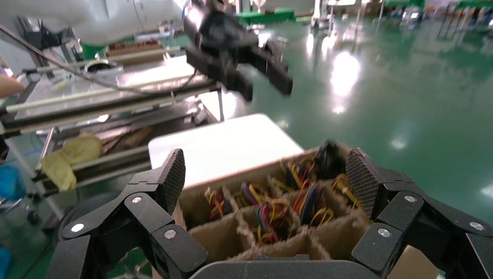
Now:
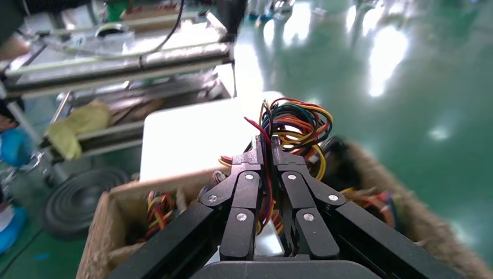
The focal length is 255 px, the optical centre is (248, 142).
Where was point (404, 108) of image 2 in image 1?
[365, 121]
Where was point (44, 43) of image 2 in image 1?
[31, 80]
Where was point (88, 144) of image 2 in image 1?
[82, 174]
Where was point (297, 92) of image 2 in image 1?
[272, 112]
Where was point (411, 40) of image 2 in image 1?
[363, 62]
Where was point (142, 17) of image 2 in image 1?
[127, 52]
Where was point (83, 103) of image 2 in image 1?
[69, 136]
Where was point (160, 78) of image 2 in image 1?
[145, 107]
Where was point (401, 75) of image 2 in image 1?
[359, 93]
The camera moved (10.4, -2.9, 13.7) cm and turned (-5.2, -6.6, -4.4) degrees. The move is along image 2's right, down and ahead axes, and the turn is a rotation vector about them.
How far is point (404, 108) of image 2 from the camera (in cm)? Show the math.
Same point in image 1: (365, 121)
Lens distortion: small
Corrected for the turn = (365, 121) rotated by (5.2, 6.6, 4.4) degrees = (407, 106)
Disparity in x = 407 − 404 = 3 px, too small to triangulate
Estimated depth ≈ 203.1 cm
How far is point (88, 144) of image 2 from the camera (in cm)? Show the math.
Same point in image 1: (82, 174)
Lens distortion: small
Corrected for the turn = (82, 174) rotated by (5.2, 6.6, 4.4) degrees = (121, 139)
Disparity in x = 121 − 88 = 33 px
Pixels from centre = 121 − 248 = -127 px
Depth = (focal length × move right − pixels from centre × move ahead) / disparity = (255 × 10.4 − (-127) × 13.7) / 33 = (2652 − (-1739.9)) / 33 = 4391.9 / 33 = 133.1 cm
